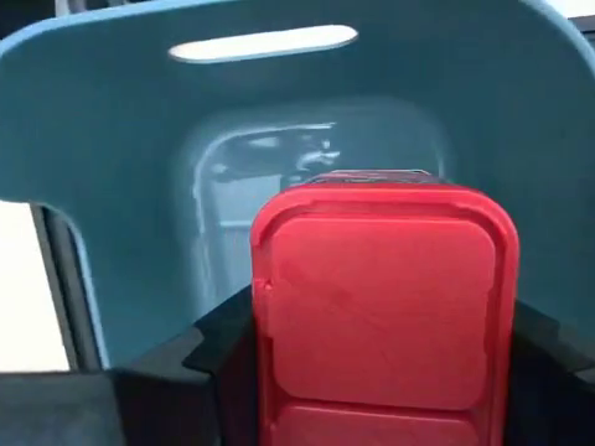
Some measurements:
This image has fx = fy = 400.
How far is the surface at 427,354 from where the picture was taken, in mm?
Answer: around 72 mm
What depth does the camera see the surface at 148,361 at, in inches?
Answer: around 2.5 in
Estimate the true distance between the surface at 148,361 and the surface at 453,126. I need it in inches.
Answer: around 7.5 in
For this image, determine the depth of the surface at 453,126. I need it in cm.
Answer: around 20.5 cm
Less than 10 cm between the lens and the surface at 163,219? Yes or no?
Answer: no
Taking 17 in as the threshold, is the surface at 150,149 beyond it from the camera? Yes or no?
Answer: no
